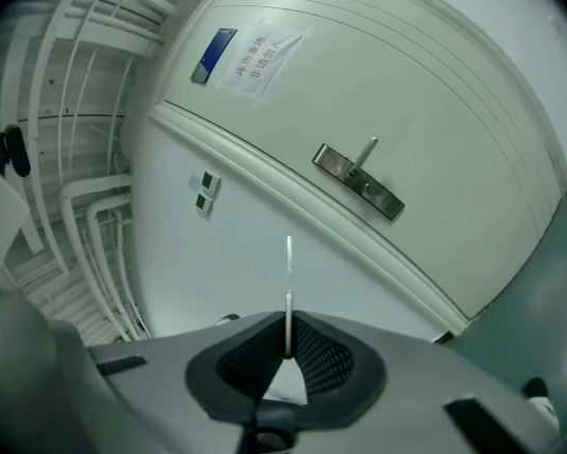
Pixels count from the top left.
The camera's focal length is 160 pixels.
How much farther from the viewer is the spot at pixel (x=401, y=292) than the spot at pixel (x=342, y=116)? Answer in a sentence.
The distance from the camera to the spot at pixel (x=401, y=292) exceeds that to the spot at pixel (x=342, y=116) by 10 centimeters.

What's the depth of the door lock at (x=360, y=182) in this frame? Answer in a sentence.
The camera depth at the door lock at (x=360, y=182) is 44 centimeters.

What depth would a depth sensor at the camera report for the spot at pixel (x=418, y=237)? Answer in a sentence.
From the lens, the spot at pixel (x=418, y=237) is about 44 centimeters away.

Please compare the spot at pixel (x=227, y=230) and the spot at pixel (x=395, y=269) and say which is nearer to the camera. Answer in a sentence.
Measured from the camera, the closer of the spot at pixel (x=227, y=230) and the spot at pixel (x=395, y=269) is the spot at pixel (x=395, y=269).

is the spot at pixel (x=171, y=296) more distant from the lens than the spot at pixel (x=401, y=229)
yes

